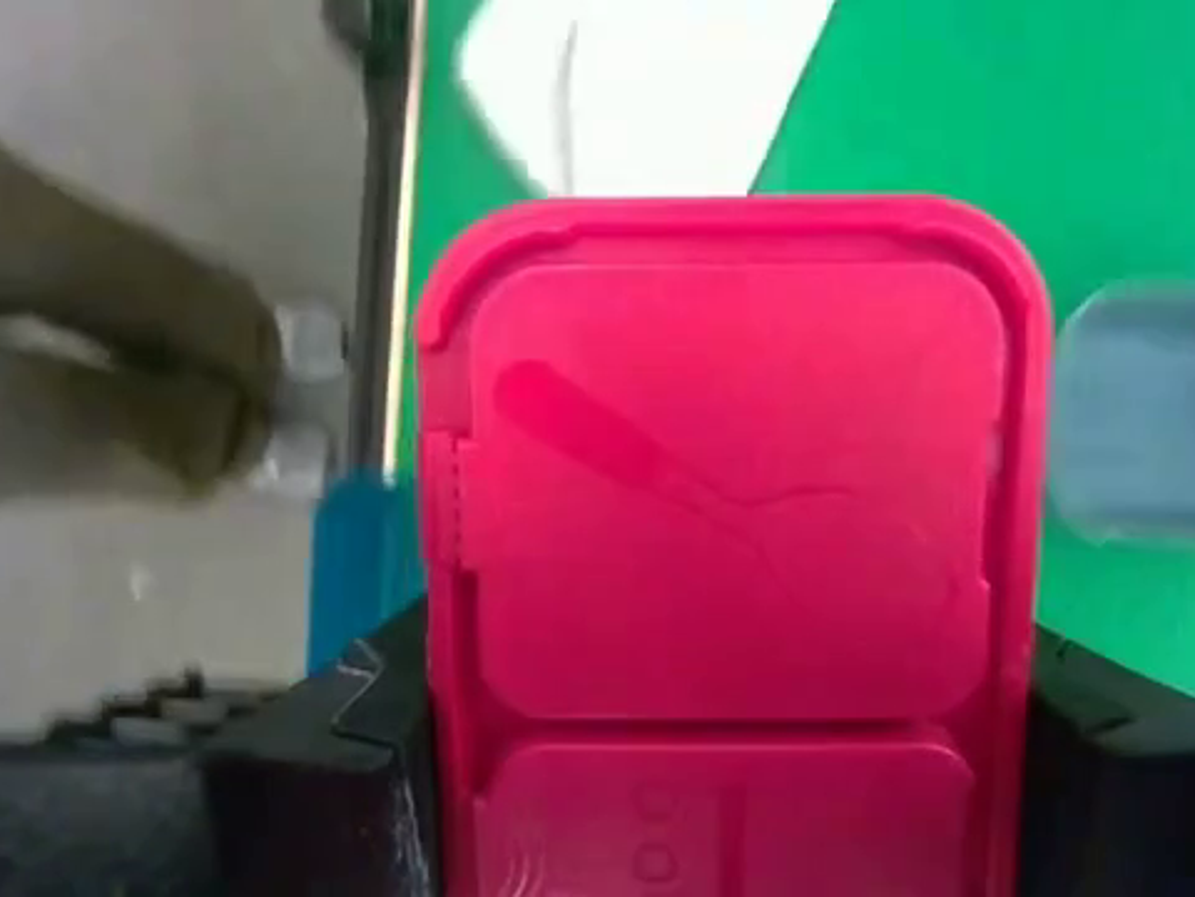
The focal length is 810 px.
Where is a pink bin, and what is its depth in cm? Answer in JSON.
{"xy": [735, 374], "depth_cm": 5.9}
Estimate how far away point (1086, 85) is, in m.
0.396
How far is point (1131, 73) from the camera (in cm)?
39.4
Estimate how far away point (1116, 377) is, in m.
0.382
